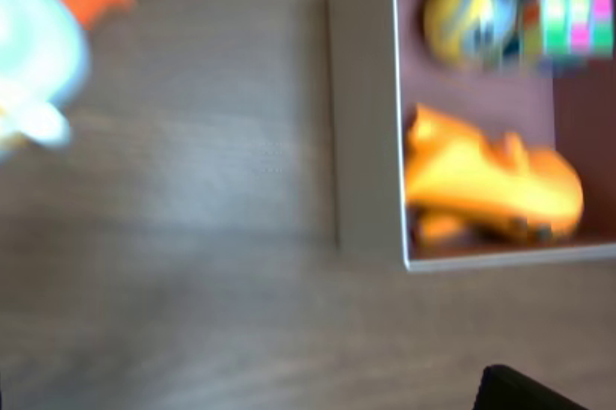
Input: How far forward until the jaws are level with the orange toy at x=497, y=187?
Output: The orange toy at x=497, y=187: 8.2 inches.
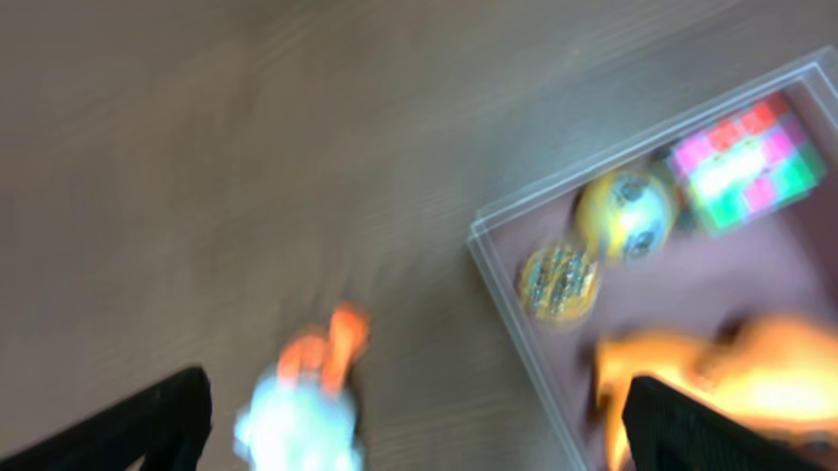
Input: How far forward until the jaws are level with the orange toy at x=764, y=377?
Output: The orange toy at x=764, y=377: 4.2 inches.
